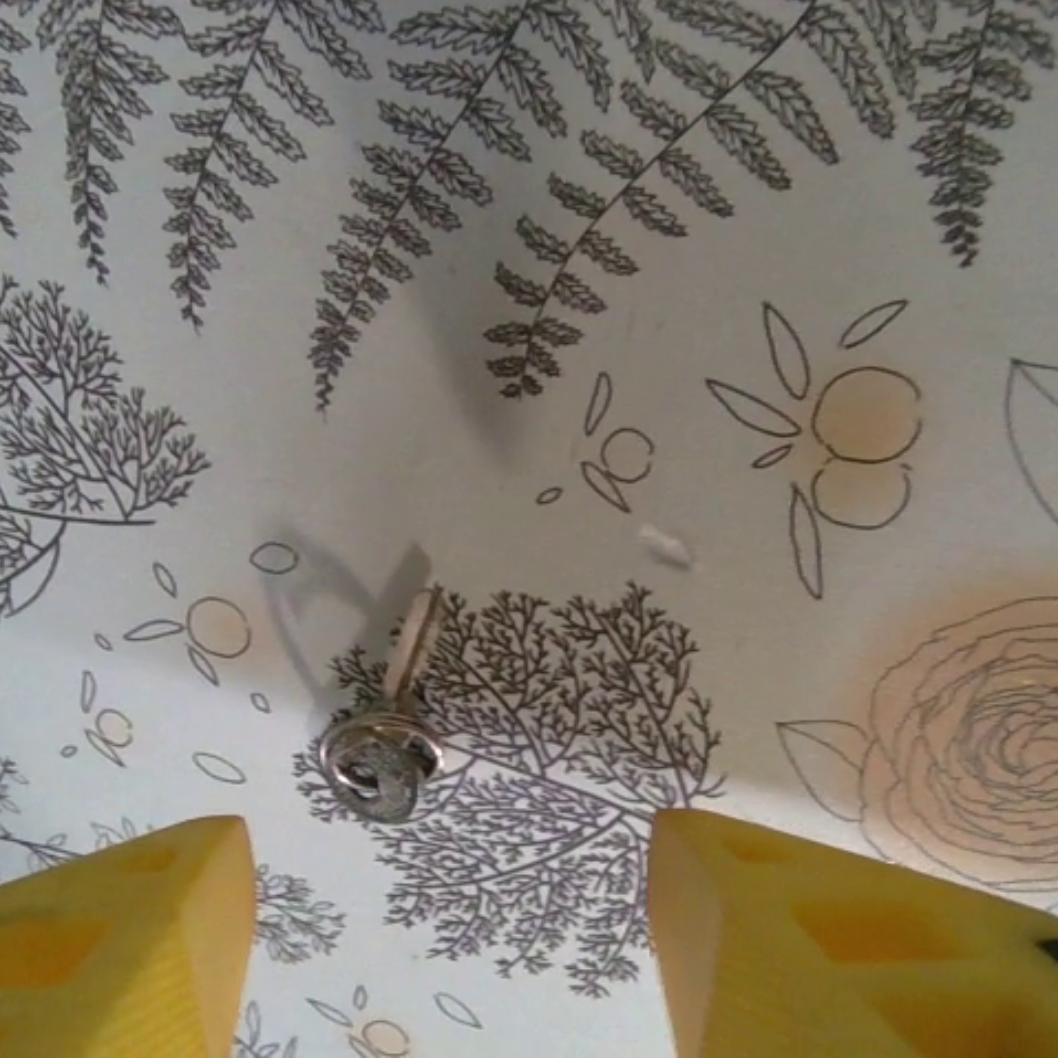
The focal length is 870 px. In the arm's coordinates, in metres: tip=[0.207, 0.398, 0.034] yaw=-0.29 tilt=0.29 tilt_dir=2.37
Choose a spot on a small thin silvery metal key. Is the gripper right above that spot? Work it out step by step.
Small thin silvery metal key: pixel (392, 705)
Where the gripper would land: (489, 756)
Error right in the picture: about -0.013 m
Error up in the picture: about 0.005 m
Picture right, in the arm's axes = (cos(yaw), sin(yaw)) = (cos(-0.29), sin(-0.29)) = (0.958, -0.286)
Picture up, in the arm's axes = (-sin(yaw), cos(yaw)) = (0.286, 0.958)
Move = error right * picture right + error up * picture up = -0.013 * (0.958, -0.286) + 0.005 * (0.286, 0.958) = (-0.011, 0.009) m
Target = tip + move = (0.207, 0.398) + (-0.011, 0.009) = (0.196, 0.407) m
Distance to move = sqrt((-0.011)^2 + 0.009^2) = 0.014 m
Lined up (within 0.02 m)? 0.014 < 0.02, so yes
